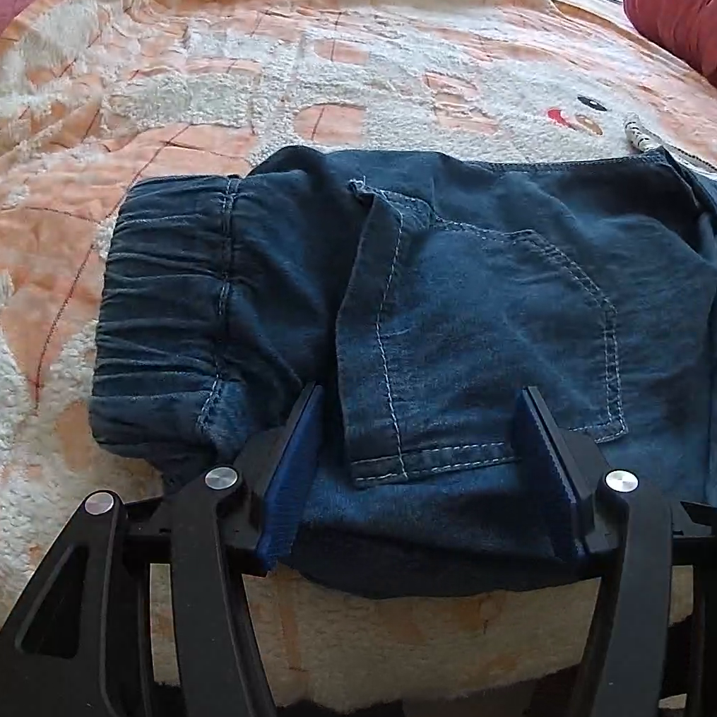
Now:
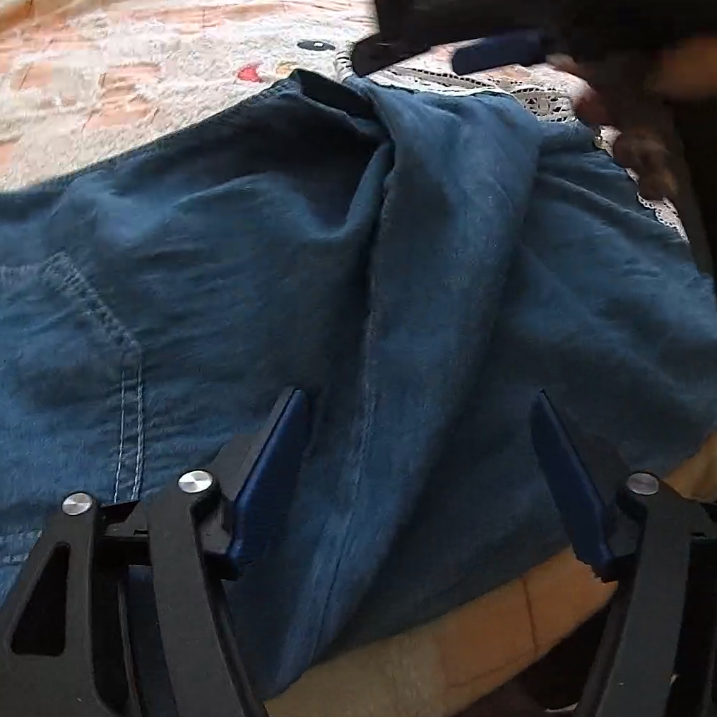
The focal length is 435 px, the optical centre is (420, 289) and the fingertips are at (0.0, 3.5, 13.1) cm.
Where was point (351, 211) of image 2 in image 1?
[711, 254]
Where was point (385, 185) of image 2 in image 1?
out of view
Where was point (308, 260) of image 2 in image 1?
[706, 274]
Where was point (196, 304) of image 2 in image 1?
[636, 290]
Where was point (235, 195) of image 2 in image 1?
[645, 227]
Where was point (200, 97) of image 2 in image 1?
[536, 128]
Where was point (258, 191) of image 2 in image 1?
[656, 227]
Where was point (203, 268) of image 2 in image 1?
[635, 269]
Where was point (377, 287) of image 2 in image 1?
out of view
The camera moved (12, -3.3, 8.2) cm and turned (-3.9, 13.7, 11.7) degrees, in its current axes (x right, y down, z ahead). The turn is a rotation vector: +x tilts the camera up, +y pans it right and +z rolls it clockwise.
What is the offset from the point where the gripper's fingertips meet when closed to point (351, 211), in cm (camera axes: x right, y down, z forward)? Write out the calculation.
In image 1: (711, 254)
Lens distortion: too large to triangulate
Depth by eye ≈ 14.9 cm
Right of the camera = (x - centre x) × depth / focal length = (351 - 420) × 14.9 / 435 = -2.4 cm
Down from the camera = (y - centre y) × depth / focal length = (211 - 289) × 14.9 / 435 = -2.7 cm
From the fingertips = (right, down, depth) - fingertips = (-2.4, -2.7, 14.9) - (0.0, 3.5, 13.1) = (-2.4, -6.2, 1.8) cm
If I closed now, would that point be between the fingertips? no
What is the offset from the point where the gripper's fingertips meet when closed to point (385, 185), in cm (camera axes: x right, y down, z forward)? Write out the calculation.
In image 1: out of view, so can't triangulate
Depth by eye ≈ 15.4 cm
Right of the camera = (x - centre x) × depth / focal length = (385 - 420) × 15.4 / 435 = -1.2 cm
Down from the camera = (y - centre y) × depth / focal length = (185 - 289) × 15.4 / 435 = -3.7 cm
From the fingertips = (right, down, depth) - fingertips = (-1.2, -3.7, 15.4) - (0.0, 3.5, 13.1) = (-1.2, -7.2, 2.3) cm
If I closed now, would that point be between the fingertips? no
